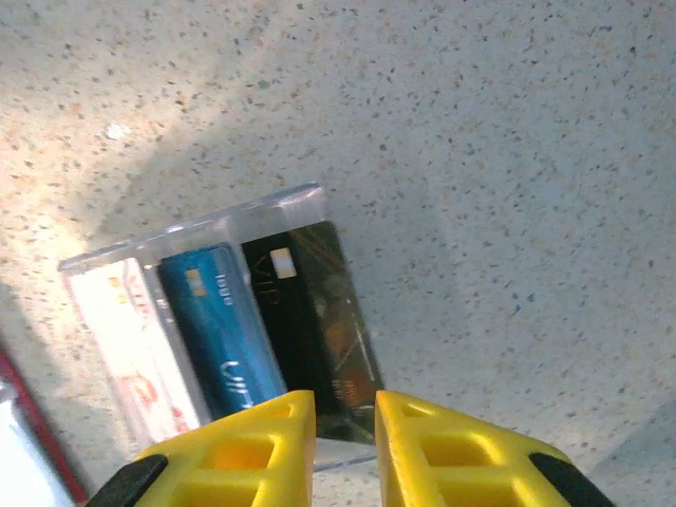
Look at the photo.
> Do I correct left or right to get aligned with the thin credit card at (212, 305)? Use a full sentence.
With the gripper as reference, the thin credit card at (212, 305) sits to the left.
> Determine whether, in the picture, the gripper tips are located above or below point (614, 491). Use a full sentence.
The gripper tips appear above point (614, 491) in the picture.
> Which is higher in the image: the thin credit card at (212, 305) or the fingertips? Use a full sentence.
In the image, the thin credit card at (212, 305) appears higher than the fingertips.
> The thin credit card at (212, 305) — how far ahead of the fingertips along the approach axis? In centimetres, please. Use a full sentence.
Depth-wise, along the approach, the thin credit card at (212, 305) lies in front of the fingers by 6.4 centimetres.
